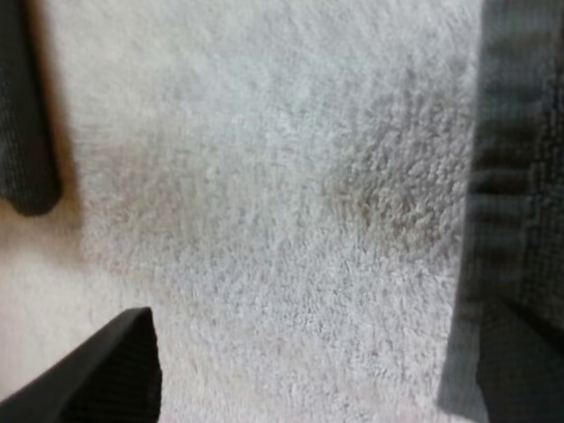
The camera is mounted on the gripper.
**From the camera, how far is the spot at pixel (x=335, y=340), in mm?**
I'd say 198 millimetres.

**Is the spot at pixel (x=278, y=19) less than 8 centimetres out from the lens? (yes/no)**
no

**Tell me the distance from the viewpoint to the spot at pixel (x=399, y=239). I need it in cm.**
It's roughly 17.0 centimetres from the lens.

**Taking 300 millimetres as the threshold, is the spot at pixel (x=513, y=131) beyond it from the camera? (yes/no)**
no

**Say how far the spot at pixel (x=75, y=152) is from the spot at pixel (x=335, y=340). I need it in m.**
Close to 0.169 metres.

